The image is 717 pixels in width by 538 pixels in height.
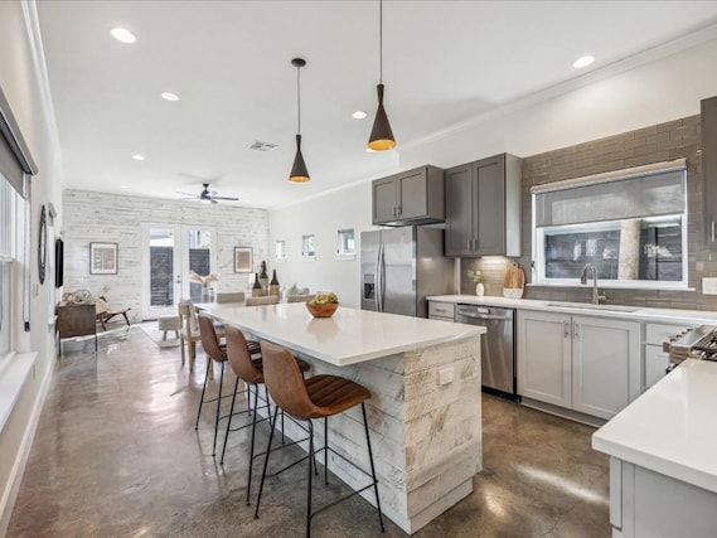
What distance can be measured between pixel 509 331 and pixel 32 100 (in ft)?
14.3

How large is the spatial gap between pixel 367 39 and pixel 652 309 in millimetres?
3088

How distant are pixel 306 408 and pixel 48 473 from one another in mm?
1959

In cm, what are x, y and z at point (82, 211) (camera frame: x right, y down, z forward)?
(-590, -123, 753)

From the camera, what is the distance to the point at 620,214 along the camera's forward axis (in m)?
3.30

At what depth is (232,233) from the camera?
9.54 m

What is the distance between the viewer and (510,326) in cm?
342

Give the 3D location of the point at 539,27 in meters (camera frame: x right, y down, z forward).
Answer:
(1.32, -1.77, 2.73)

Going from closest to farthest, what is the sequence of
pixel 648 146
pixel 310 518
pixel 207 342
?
pixel 310 518, pixel 207 342, pixel 648 146

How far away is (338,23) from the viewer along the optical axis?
261cm

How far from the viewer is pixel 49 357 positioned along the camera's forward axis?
162 inches

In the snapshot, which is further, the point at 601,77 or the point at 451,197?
the point at 451,197

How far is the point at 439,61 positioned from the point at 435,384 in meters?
2.69

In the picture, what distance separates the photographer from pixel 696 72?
290 cm

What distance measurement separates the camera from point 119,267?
790cm

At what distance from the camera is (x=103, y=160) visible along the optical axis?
5.57m

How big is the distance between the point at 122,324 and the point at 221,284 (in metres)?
2.36

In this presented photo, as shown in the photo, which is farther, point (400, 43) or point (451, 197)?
point (451, 197)

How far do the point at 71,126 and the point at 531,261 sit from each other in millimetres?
5534

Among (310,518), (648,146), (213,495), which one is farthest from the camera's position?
(648,146)

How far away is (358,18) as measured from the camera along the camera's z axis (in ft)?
8.42

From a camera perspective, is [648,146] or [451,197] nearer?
[648,146]

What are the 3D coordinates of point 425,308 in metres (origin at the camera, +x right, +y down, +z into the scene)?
(0.74, 0.44, 4.13)
